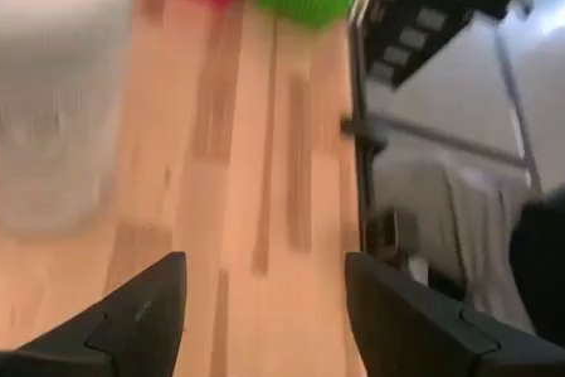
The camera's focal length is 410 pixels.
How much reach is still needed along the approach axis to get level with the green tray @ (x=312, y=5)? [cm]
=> To be level with the green tray @ (x=312, y=5), the gripper must still advance 42.3cm.
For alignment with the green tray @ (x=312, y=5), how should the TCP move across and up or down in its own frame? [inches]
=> In the end effector's frame, pointing the fingers straight at the green tray @ (x=312, y=5) calls for a shift of 3.1in to the right and 4.2in up.
